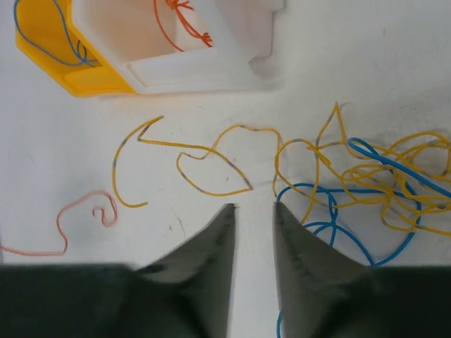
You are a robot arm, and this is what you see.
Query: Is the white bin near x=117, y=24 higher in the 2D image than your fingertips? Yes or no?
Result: Yes.
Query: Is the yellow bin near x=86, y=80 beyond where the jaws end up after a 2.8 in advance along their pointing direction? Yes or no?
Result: Yes.
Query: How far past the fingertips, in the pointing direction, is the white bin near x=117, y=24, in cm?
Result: Approx. 13.6 cm.
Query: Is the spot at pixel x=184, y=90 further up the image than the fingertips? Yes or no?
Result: Yes.
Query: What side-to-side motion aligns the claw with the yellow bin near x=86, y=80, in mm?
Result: Left: 152 mm.
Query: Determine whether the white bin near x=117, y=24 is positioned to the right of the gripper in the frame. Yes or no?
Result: No.
